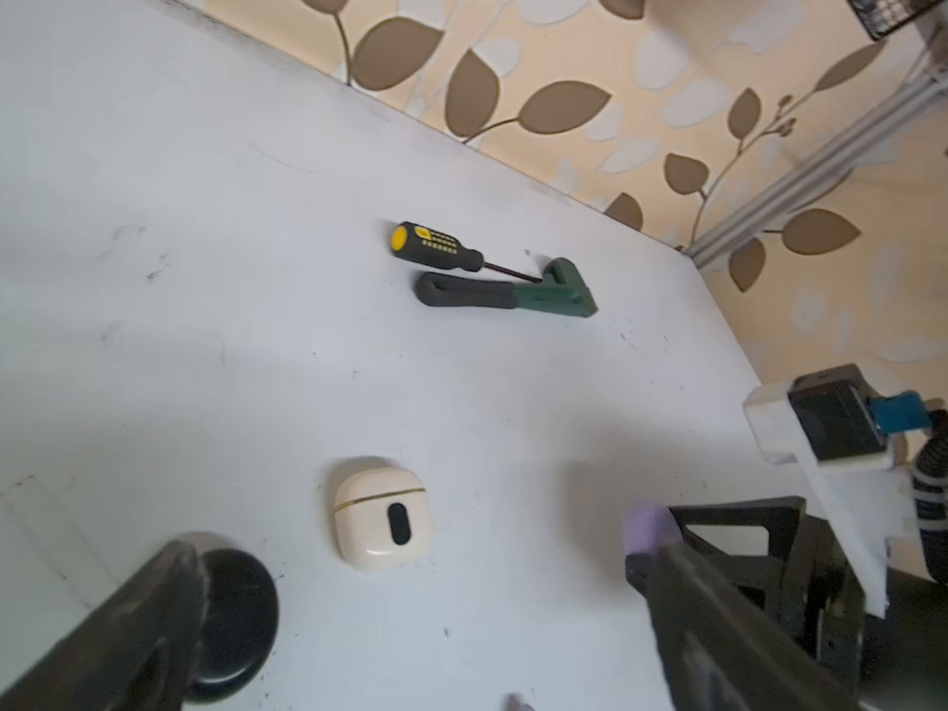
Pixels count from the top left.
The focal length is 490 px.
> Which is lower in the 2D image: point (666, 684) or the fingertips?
point (666, 684)
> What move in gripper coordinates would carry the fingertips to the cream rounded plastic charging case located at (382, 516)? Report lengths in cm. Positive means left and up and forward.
[+2.1, -11.9, +11.3]
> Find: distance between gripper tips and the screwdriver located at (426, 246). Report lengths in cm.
30.5
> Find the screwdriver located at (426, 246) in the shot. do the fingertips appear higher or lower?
lower
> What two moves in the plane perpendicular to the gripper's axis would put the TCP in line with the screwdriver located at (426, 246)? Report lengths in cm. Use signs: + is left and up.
[-0.3, -5.8]
